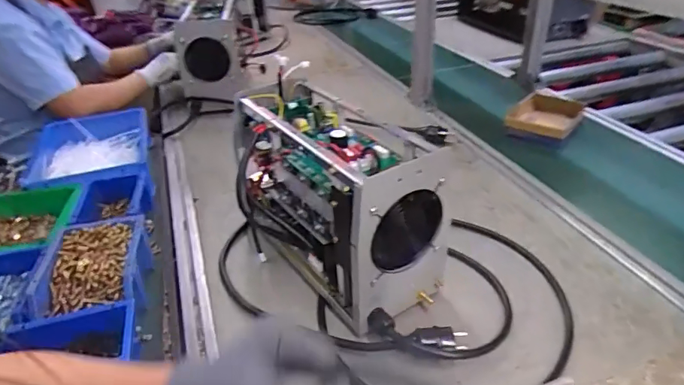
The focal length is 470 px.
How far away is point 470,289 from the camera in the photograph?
2.261 ft

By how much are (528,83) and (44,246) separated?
122.4cm

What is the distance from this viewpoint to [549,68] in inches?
59.11

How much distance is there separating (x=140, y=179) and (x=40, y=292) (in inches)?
9.94

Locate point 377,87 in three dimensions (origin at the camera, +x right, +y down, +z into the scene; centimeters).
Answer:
(10.6, -31.1, 140.9)

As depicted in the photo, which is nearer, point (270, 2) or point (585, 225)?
point (585, 225)

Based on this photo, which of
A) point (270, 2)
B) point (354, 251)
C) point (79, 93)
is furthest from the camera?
point (270, 2)

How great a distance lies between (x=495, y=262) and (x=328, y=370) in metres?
0.519

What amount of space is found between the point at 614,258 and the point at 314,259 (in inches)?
17.89

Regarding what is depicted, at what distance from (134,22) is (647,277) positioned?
2.234 m

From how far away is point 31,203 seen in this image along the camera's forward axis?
2.681 ft

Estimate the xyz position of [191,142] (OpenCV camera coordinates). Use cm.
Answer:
(-35.7, -11.8, 112.4)

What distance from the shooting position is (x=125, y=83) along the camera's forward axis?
132.6 centimetres

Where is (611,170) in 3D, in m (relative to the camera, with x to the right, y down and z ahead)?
(0.552, -0.045, 0.972)

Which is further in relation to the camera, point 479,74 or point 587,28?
point 587,28

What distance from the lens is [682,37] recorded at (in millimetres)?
1556

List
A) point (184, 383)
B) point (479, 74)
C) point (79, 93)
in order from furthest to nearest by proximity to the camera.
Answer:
point (479, 74) > point (79, 93) > point (184, 383)

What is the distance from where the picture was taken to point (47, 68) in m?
1.165

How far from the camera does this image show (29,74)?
1165 millimetres

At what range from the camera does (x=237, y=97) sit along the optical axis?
73.6 centimetres

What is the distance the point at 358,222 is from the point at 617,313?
1.275ft

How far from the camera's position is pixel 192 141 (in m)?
1.124

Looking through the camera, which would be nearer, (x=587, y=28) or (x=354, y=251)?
(x=354, y=251)
